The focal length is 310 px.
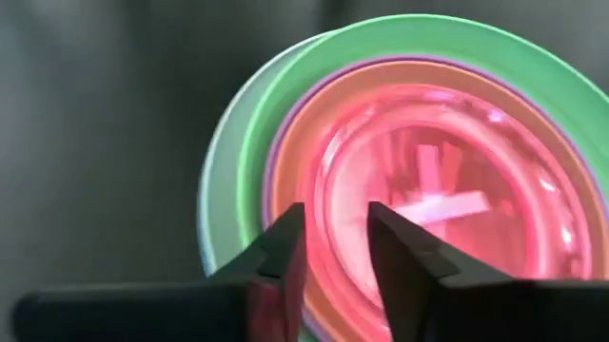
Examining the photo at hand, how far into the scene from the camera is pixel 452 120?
19.4 cm

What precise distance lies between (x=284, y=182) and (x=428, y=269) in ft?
0.38

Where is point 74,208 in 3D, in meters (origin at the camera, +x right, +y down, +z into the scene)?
(-0.139, 0.023, 0.185)

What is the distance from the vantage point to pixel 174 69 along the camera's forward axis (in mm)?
235

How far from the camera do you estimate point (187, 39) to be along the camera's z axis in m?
0.25

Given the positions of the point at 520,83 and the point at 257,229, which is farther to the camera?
the point at 520,83

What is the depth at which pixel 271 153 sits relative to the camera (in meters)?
0.17

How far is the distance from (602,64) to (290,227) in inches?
14.47

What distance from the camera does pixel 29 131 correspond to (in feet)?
0.66

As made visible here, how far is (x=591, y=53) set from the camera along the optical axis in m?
0.29

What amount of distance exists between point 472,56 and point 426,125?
0.06 metres

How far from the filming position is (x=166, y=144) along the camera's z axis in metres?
0.21

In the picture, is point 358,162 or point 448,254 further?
point 358,162

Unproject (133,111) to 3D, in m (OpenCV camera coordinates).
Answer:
(-0.120, -0.042, 0.216)

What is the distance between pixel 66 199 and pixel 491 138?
266 mm

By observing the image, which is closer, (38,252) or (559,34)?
(38,252)

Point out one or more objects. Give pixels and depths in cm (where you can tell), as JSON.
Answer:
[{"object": "translucent pink plate", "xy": [446, 190], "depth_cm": 18.5}, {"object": "narrow purple plate", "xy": [270, 161]}, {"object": "orange plate", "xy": [297, 143], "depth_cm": 17.9}]

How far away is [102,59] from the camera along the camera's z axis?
0.23 metres
